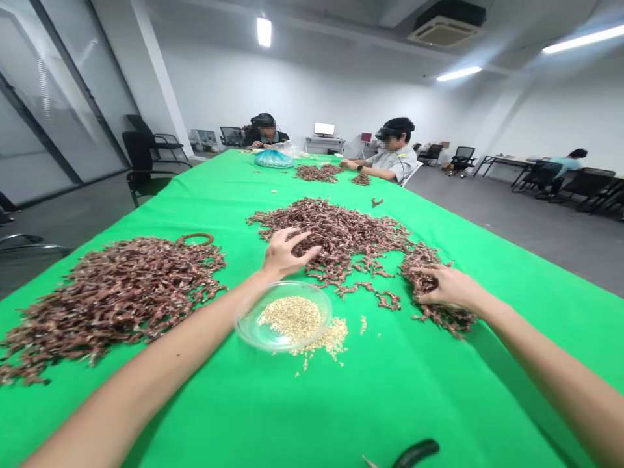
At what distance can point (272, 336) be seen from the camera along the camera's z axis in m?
0.331

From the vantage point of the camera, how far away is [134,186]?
5.881 feet

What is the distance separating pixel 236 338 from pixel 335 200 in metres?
0.757

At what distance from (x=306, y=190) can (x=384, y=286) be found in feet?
2.555

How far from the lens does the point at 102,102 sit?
105.43 inches

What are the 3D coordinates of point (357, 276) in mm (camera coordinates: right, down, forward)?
(104, 128, 457)

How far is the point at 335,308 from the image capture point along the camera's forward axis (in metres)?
0.384

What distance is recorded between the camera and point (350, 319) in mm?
362

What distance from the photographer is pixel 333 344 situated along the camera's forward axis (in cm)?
32.2

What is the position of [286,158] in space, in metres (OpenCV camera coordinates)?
(-0.175, -0.706, 1.479)

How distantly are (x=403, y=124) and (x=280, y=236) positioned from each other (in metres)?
1.542

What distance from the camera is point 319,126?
5205 millimetres

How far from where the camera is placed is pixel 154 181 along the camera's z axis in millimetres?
2177

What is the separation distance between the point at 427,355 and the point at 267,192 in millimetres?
900

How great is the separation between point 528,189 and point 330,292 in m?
6.425

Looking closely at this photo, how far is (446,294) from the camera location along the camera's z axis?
0.330 metres

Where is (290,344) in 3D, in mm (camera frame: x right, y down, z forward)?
(-31, 224, 320)
